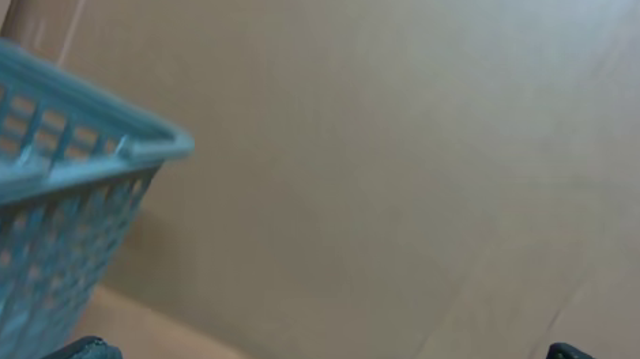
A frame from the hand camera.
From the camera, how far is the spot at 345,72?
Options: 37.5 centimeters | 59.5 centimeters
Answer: 59.5 centimeters
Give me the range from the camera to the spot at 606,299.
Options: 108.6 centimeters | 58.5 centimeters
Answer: 58.5 centimeters
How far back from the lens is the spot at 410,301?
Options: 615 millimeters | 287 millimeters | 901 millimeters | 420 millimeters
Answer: 615 millimeters
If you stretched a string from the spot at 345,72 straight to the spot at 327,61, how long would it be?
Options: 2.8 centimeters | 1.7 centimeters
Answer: 2.8 centimeters
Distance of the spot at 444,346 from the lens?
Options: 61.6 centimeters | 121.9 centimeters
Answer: 61.6 centimeters
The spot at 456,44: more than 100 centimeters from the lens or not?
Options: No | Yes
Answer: No
